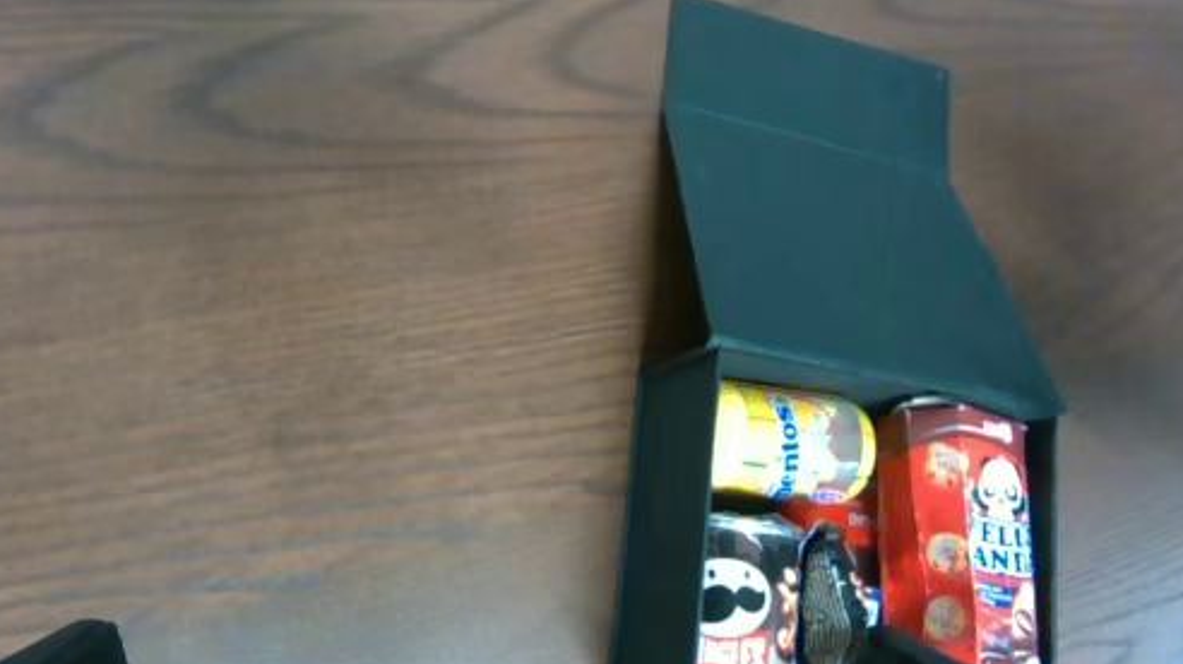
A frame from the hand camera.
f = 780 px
To shove the crisp can at pixel (792,434) toward the middle of the image, which side of it do you press on, left or right?
right
Moving sideways, through which edge could the black box at pixel (854,301) leave the frame after the shorter trip: left or right?
right
